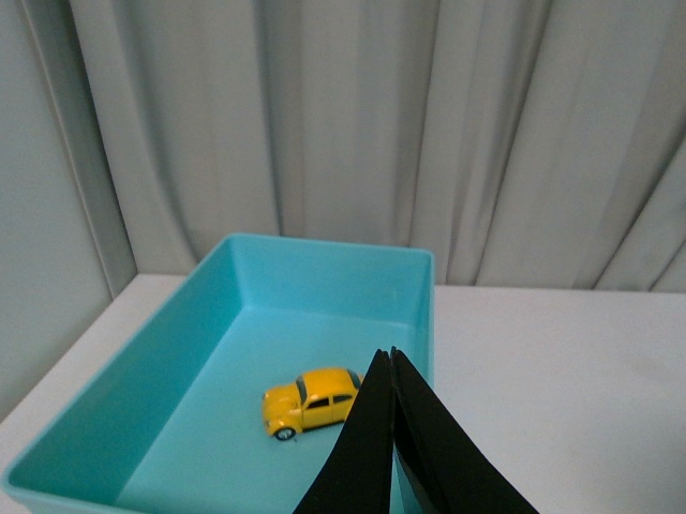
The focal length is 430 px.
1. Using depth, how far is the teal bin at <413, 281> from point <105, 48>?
around 40 cm
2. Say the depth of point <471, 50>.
around 41 cm
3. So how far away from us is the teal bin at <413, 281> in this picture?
around 49 cm
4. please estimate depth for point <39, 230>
around 43 cm
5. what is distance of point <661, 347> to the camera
around 49 cm
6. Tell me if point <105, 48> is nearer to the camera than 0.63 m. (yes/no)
yes
